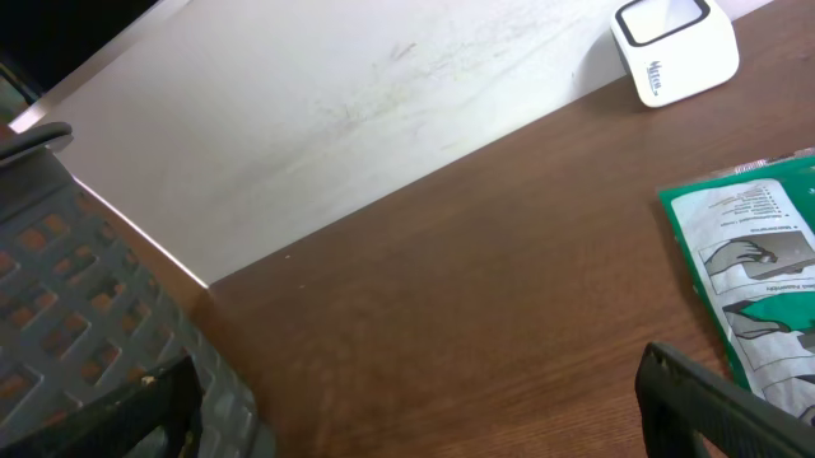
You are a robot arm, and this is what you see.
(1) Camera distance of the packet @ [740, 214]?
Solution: 264 mm
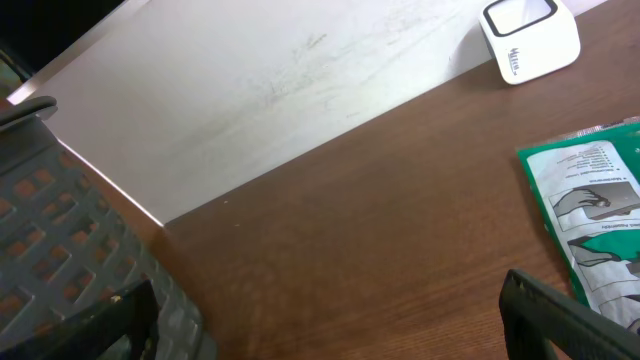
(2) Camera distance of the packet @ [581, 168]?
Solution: 264 mm
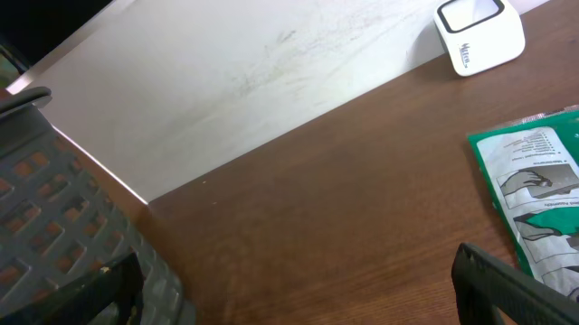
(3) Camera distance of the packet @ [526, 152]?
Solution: 264 mm
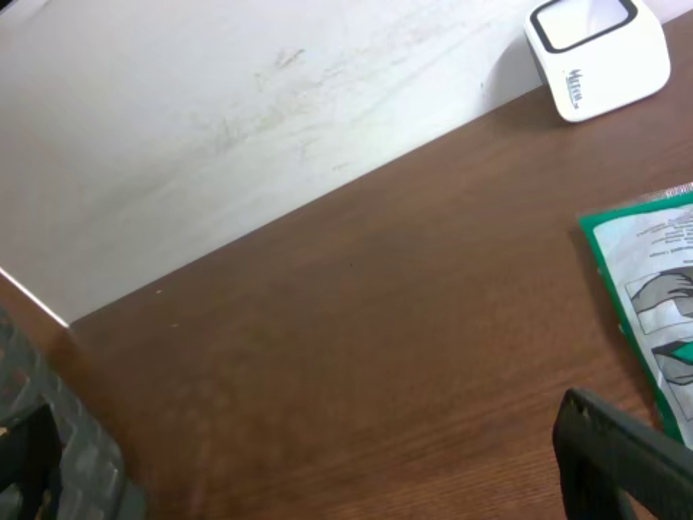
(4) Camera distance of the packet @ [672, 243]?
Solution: 264 mm
